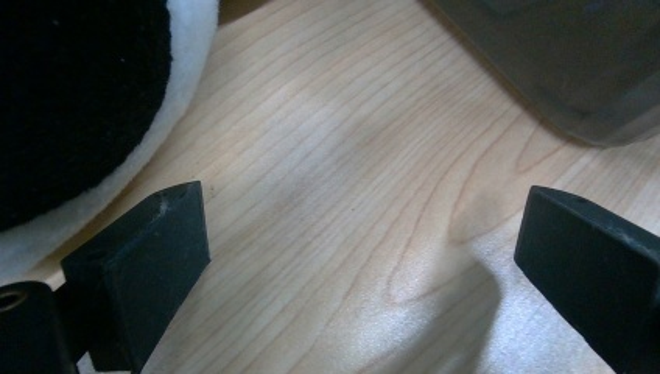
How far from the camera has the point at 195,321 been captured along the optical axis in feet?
0.29

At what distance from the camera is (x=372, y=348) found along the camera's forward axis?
9.0 centimetres

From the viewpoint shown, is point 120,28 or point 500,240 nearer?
point 120,28

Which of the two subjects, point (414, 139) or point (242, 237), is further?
point (414, 139)

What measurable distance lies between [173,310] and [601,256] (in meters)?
0.09

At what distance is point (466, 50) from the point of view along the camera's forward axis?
145 millimetres

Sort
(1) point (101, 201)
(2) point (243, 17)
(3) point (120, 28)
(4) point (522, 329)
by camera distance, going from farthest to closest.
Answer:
1. (2) point (243, 17)
2. (4) point (522, 329)
3. (1) point (101, 201)
4. (3) point (120, 28)

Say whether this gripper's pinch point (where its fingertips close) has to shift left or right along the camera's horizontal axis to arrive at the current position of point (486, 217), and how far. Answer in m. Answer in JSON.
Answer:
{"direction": "right", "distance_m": 0.042}

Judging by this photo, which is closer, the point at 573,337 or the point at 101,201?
the point at 101,201

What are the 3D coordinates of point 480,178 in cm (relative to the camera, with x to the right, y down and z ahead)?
(5.2, -0.3, 11.7)

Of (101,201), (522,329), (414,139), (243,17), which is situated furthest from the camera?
(243,17)

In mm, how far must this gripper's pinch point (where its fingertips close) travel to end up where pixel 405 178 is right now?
19

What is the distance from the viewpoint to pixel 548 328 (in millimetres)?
97

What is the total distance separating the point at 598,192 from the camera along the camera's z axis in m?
0.12

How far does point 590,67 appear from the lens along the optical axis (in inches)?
4.34

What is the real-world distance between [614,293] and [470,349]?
41 millimetres

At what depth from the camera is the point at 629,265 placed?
2.33 inches

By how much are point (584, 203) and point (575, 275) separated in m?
0.02

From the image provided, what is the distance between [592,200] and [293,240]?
0.10 metres

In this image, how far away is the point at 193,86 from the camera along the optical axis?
84 mm

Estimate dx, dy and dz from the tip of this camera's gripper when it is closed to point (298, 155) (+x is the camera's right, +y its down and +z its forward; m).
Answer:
(-0.020, -0.018, 0.001)

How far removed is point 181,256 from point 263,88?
0.242ft

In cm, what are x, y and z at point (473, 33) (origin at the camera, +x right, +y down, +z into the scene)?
(6.2, -6.6, 14.5)

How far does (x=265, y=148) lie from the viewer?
0.11 meters

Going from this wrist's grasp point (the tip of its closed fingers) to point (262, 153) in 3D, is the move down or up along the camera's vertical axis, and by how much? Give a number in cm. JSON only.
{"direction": "up", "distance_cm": 1.9}

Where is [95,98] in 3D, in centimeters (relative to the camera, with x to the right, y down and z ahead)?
(-3.5, -1.3, 5.0)

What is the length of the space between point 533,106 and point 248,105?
11.1 centimetres
